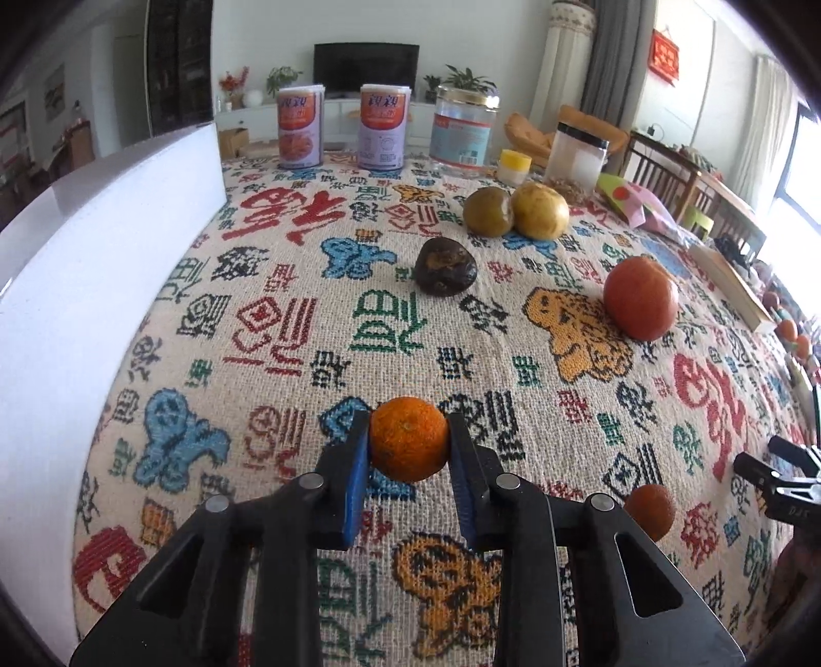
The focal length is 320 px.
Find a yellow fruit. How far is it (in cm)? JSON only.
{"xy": [540, 211], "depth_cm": 25.4}
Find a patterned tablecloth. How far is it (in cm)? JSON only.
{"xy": [288, 329], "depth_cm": 17.7}
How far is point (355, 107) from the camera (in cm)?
200.7
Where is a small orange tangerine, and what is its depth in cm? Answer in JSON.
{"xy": [409, 439], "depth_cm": 9.3}
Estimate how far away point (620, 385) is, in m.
0.171
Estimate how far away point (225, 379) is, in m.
0.148
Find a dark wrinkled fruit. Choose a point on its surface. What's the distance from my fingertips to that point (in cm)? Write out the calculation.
Where the fingertips would meet: pixel (405, 422), depth ≈ 13.1 cm
Dark wrinkled fruit: pixel (445, 267), depth ≈ 19.5 cm
Forward = object depth − fingertip depth = 19.5 − 13.1 = 6.4 cm
Right of the fingertips ≈ 2.5 cm
Down from the fingertips ≈ -8.0 cm
Total distance = √(forward² + right² + down²) = √(6.4² + 2.5² + (-8.0)²) = 10.5 cm
